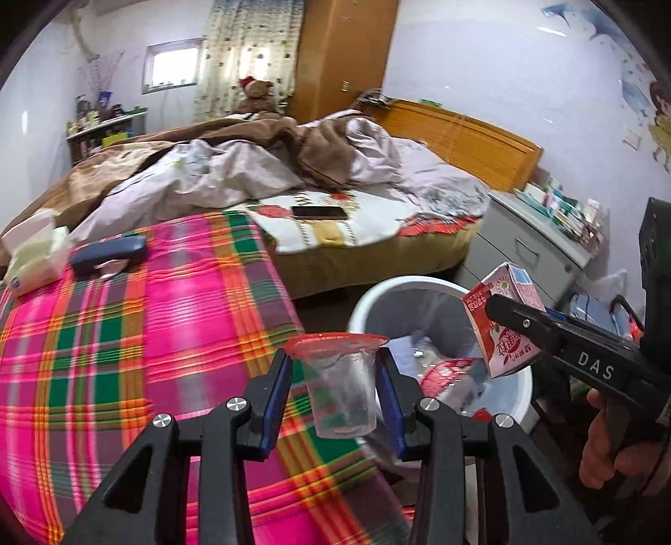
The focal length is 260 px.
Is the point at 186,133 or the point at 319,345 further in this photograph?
the point at 186,133

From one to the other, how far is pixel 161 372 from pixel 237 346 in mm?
80

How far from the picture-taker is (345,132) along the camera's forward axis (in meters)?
0.900

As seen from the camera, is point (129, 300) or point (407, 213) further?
point (407, 213)

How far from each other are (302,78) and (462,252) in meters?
2.023

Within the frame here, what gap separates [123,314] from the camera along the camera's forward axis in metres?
0.224

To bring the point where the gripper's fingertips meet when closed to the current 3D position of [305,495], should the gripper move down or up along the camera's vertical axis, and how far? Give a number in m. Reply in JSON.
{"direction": "down", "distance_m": 0.113}

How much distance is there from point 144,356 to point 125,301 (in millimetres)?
93

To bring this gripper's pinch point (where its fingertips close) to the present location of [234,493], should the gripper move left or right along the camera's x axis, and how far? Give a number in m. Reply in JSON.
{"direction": "left", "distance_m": 0.021}

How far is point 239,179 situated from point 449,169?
2.747 ft

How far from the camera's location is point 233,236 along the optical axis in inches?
14.28

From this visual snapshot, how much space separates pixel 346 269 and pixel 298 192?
331 millimetres

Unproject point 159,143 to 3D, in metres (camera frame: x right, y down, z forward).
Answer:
(-0.913, -0.777, 0.981)

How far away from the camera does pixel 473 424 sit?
0.068 meters

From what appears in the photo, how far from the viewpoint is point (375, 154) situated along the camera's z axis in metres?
0.861

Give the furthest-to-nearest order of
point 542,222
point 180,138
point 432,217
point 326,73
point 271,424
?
point 326,73
point 180,138
point 432,217
point 542,222
point 271,424

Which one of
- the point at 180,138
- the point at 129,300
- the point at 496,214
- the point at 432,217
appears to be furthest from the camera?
the point at 180,138

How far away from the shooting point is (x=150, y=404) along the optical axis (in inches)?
6.54

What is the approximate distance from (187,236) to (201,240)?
0.095 ft

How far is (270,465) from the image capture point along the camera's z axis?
0.515 feet

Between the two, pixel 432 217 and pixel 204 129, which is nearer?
pixel 432 217

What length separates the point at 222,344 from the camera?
0.751 feet

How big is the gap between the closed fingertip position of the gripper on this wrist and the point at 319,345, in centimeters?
3.3

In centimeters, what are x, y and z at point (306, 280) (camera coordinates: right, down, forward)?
(-6.3, -2.4, 65.1)

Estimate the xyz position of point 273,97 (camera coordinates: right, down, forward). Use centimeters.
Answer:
(-55.0, -180.5, 189.3)

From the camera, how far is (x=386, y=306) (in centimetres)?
33.0

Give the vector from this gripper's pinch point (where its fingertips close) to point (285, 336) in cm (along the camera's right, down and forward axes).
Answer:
(-4.5, 1.1, 11.9)
